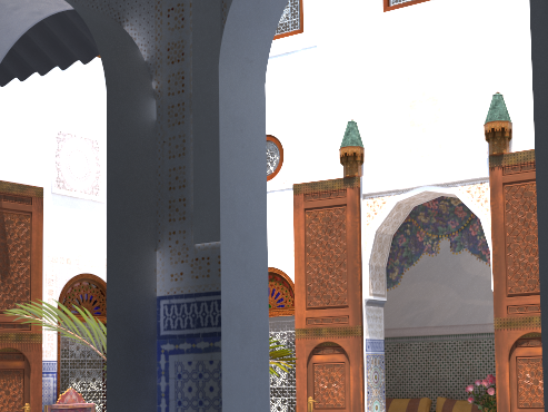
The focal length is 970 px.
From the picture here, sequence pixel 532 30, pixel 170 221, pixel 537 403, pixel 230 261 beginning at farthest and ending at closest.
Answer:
pixel 537 403
pixel 170 221
pixel 230 261
pixel 532 30

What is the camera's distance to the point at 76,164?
8.24m

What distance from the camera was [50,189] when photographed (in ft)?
26.3

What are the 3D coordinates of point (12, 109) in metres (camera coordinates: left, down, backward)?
(2.00, -0.72, -7.82)

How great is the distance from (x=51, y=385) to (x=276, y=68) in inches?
122

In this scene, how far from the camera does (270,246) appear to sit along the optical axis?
788 centimetres

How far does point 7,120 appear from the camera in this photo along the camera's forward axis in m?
7.76

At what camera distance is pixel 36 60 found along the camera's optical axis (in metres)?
3.62

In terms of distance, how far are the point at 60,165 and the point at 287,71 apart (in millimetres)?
1980

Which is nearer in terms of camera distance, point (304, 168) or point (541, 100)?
point (541, 100)

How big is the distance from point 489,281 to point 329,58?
9.25ft

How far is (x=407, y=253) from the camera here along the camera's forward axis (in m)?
7.42

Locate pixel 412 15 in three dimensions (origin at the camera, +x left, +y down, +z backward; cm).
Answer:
(-104, -141, -736)

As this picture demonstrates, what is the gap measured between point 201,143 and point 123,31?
0.37 meters

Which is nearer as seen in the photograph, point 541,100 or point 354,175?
point 541,100

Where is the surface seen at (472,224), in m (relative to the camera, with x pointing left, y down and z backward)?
(-1.47, 0.13, -7.12)

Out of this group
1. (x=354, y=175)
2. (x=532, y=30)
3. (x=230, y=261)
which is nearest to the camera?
(x=532, y=30)

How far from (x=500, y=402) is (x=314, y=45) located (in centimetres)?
321

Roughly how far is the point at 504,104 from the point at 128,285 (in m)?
5.09

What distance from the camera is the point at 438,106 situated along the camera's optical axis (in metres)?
7.11

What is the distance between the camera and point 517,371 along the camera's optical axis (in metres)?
6.39

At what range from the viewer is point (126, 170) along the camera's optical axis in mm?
2160

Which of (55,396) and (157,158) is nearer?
(157,158)
